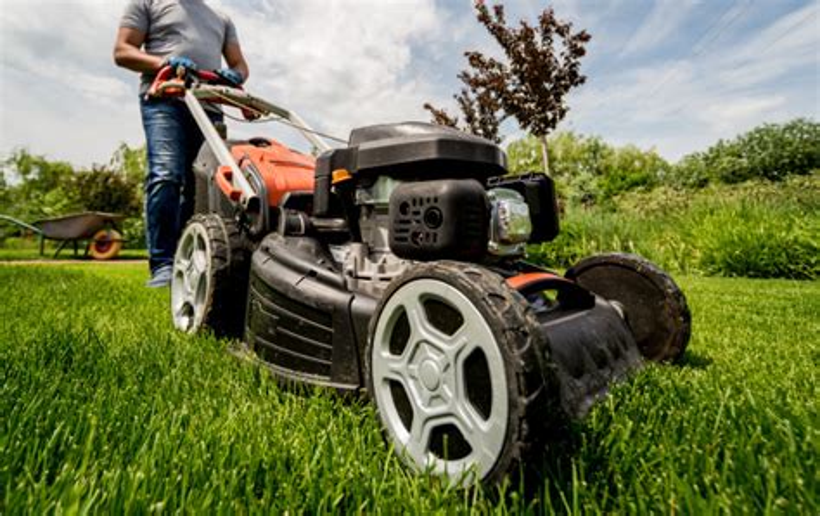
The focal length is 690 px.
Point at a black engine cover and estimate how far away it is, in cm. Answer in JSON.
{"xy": [440, 220], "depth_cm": 94.9}
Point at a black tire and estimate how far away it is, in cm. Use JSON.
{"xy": [464, 376], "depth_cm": 84.3}
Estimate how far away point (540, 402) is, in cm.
78.1
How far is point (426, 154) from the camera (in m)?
1.019
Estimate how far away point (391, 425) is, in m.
0.892
